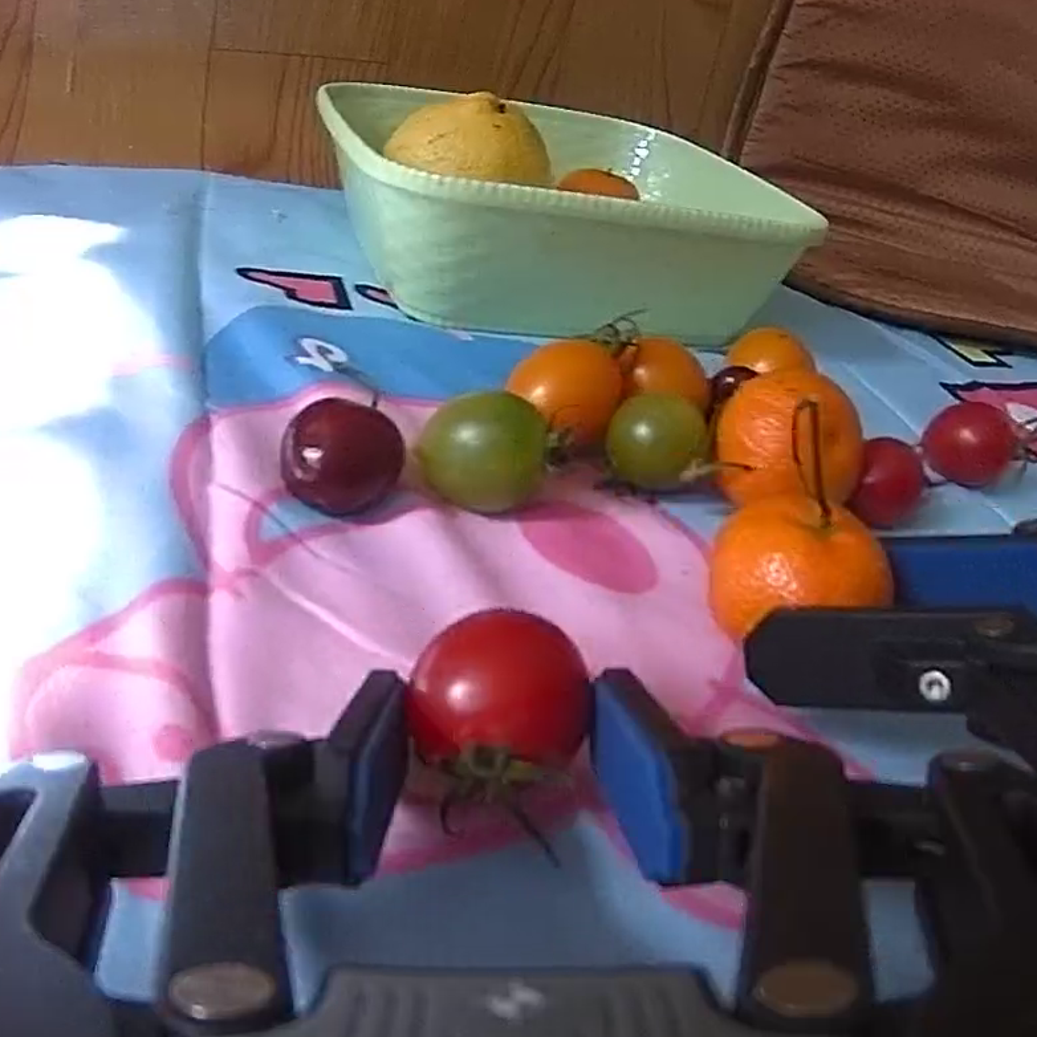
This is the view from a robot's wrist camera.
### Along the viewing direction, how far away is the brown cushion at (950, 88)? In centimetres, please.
I'd estimate 52.7 centimetres.

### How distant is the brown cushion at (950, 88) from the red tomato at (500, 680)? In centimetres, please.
Around 53.4 centimetres.

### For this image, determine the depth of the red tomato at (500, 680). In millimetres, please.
Maybe 143 millimetres.

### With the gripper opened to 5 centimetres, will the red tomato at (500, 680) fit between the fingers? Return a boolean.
true

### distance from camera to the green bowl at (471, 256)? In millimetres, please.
303 millimetres from the camera.

